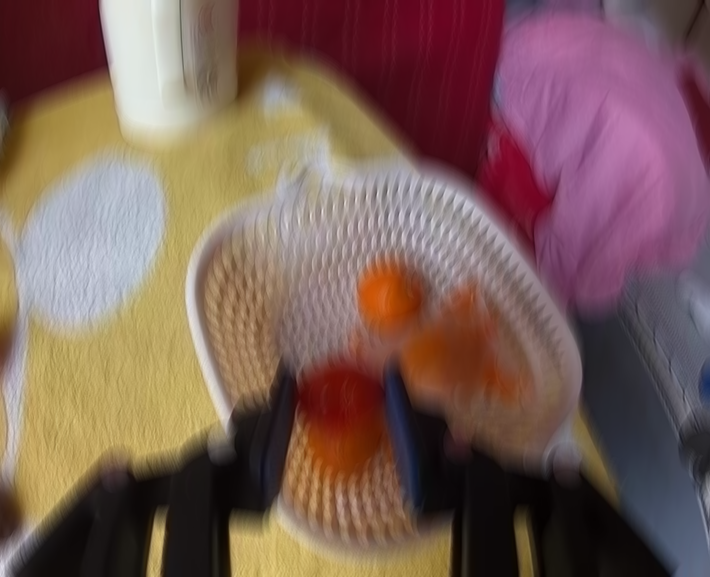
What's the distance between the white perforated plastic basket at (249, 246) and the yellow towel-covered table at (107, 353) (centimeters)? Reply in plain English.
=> Around 11.2 centimeters, point to point.
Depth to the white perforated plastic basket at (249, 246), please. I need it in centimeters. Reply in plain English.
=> 17.5 centimeters.
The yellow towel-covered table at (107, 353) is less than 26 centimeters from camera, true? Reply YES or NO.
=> YES
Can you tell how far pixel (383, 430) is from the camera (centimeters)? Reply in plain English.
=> The camera is 15.5 centimeters from pixel (383, 430).
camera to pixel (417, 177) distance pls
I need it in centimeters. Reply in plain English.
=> Pixel (417, 177) sits about 19.9 centimeters away.
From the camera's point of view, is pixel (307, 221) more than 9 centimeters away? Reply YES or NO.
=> YES
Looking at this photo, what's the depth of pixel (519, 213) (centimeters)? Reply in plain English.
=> That's 102.7 centimeters.
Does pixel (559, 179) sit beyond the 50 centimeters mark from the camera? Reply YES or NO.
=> YES
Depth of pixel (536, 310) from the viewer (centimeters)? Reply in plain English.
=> Pixel (536, 310) sits about 18.1 centimeters away.
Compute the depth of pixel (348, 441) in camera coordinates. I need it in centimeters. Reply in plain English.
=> Roughly 14.9 centimeters from the viewpoint.
